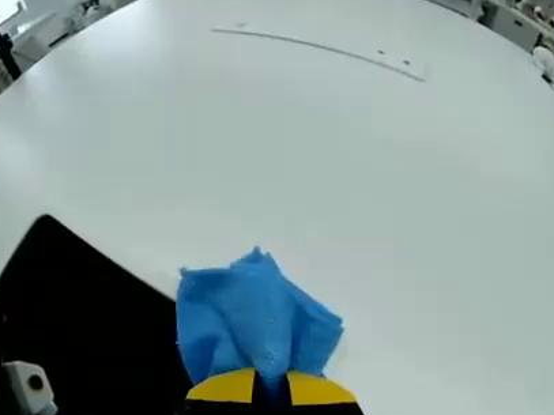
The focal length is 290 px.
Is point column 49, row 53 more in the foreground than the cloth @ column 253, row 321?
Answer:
no
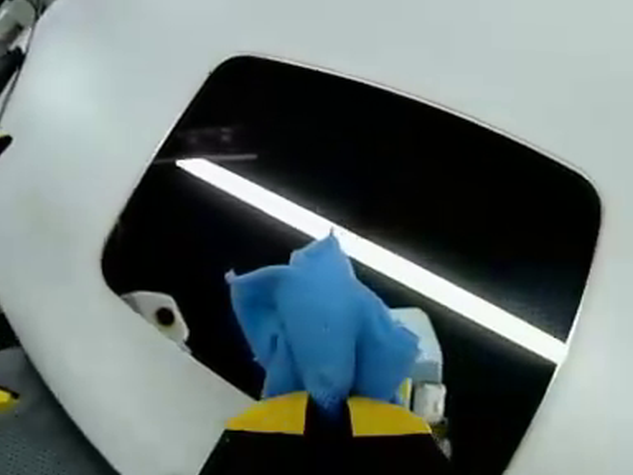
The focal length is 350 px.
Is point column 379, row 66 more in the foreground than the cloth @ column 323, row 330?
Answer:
no
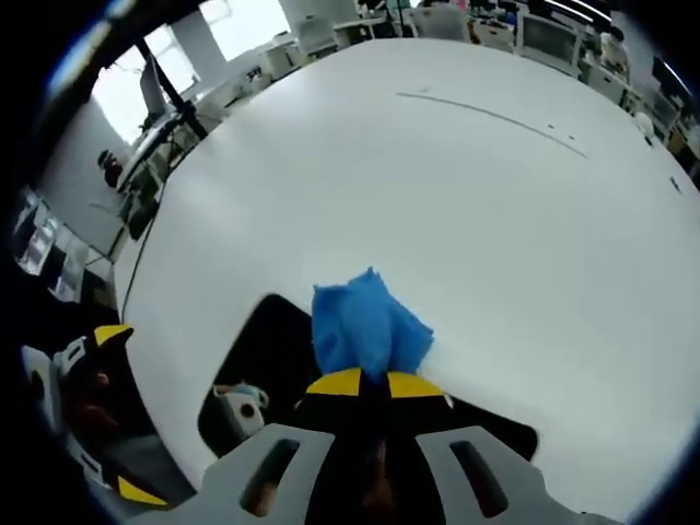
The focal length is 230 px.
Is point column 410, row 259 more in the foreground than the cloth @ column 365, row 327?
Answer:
no
